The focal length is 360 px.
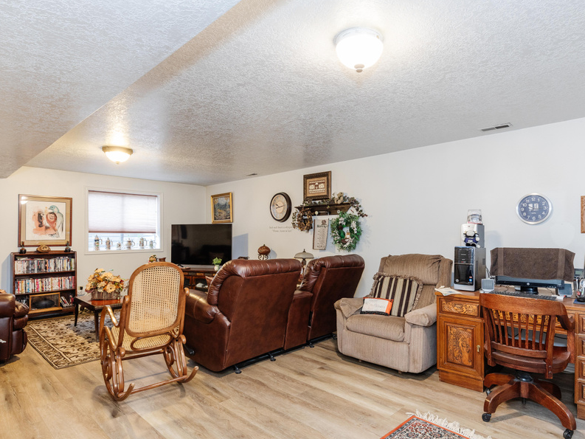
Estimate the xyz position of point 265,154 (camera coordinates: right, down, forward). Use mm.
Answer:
(-361, -925, 5226)

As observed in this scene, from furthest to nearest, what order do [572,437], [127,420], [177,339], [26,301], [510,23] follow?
1. [26,301]
2. [177,339]
3. [127,420]
4. [572,437]
5. [510,23]

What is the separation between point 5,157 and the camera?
4.64 m

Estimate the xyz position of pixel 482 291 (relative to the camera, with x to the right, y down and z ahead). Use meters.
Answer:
(1.78, 0.67, 3.25)

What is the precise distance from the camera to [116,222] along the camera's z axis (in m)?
7.45

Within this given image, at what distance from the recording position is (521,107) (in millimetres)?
3076

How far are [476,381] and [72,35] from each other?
3.71m

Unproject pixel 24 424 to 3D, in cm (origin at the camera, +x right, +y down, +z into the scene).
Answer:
(-189, 146, 276)

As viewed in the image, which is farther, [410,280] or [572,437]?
[410,280]

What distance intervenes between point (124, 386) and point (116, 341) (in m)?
0.36

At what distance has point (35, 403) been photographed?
10.2 ft

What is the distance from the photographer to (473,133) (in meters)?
3.94

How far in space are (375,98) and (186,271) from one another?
17.6 ft

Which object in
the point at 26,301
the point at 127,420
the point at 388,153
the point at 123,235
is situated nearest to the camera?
the point at 127,420

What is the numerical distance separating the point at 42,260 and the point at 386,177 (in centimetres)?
570

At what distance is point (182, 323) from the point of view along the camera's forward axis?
10.8 ft

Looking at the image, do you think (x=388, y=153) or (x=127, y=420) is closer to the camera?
(x=127, y=420)

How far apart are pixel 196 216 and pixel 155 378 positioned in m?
5.28

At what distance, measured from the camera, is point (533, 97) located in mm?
2856

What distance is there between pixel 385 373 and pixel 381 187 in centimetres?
252

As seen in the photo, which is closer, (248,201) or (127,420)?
(127,420)

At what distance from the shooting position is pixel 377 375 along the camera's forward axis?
3.45m

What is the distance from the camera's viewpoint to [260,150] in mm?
4993
